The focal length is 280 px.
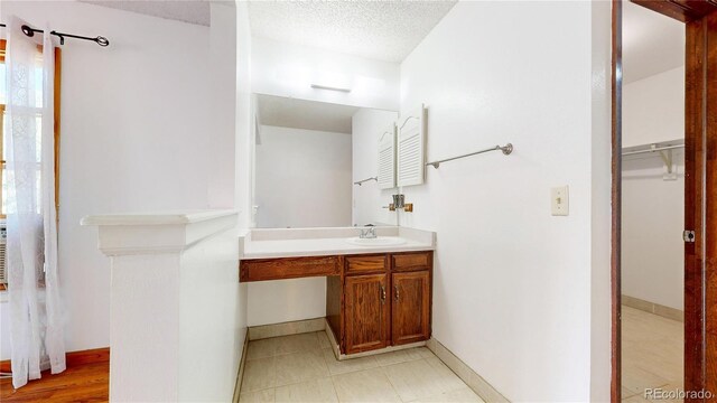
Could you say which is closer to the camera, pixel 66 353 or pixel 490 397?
pixel 490 397

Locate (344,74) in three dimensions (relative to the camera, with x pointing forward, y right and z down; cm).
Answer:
(236, -12, -106)

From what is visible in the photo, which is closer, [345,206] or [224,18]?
[224,18]

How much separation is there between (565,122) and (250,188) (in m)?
1.92

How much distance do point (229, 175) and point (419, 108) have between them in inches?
56.2

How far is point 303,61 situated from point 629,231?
2.30 meters

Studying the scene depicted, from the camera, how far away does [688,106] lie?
1.18 metres

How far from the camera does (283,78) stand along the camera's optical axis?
222 cm

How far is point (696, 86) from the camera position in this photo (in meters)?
1.16

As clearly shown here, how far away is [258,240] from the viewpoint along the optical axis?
2156 millimetres

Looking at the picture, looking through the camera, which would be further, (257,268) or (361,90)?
(361,90)

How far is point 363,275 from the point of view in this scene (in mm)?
1841

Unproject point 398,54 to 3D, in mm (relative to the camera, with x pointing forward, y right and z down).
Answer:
(2365, 333, -1235)

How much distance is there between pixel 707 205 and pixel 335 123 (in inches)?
83.1

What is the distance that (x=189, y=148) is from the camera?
6.69 feet

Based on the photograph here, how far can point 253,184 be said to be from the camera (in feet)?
7.06

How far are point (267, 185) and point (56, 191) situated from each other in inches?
49.4

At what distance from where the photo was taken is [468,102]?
5.46ft

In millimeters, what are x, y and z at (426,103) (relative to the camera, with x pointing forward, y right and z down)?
(2113, 508, -734)

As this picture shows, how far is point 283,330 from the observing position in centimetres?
223

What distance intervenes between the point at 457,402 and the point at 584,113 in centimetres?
149
